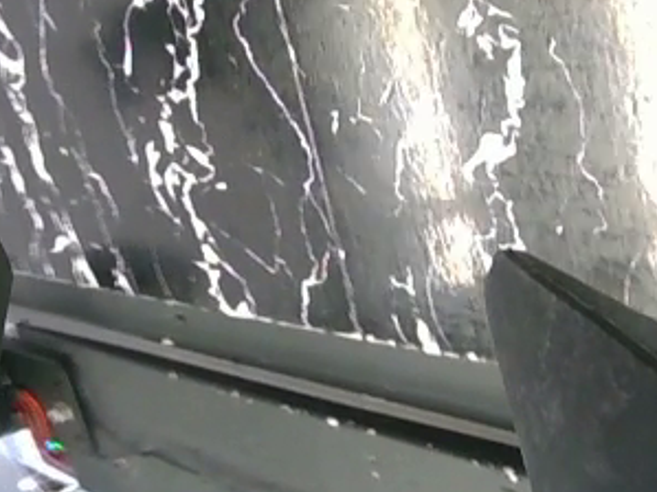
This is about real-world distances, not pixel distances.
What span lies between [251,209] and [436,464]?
12.4cm

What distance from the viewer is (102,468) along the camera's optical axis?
561 millimetres

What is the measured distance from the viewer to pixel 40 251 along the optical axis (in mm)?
504

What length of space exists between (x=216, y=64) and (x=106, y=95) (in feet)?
0.275

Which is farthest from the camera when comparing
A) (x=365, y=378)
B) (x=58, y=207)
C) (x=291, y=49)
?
(x=58, y=207)

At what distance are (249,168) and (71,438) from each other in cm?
30.7

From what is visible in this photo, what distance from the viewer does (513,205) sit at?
0.905 ft

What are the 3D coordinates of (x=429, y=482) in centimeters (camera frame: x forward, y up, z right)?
(35.7, -9.2, 3.9)

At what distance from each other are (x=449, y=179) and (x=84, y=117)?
20.8 cm

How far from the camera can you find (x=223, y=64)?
1.093 feet

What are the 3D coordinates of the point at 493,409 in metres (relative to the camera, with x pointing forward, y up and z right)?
(0.330, -0.059, 0.060)

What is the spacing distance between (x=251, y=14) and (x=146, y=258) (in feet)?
0.531

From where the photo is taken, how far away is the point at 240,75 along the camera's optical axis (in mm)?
330

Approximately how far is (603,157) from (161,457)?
0.335 m

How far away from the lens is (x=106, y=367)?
19.89 inches

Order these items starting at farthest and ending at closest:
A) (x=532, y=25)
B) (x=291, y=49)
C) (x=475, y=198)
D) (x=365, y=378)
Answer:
(x=365, y=378)
(x=291, y=49)
(x=475, y=198)
(x=532, y=25)

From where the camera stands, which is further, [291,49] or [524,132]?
[291,49]

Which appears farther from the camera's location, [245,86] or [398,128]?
[245,86]

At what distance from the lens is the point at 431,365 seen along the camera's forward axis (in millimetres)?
339

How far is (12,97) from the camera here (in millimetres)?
453

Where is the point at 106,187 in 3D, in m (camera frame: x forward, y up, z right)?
(0.428, 0.029, -0.112)

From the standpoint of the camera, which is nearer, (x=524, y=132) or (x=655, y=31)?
(x=655, y=31)

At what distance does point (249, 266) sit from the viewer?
37.8cm
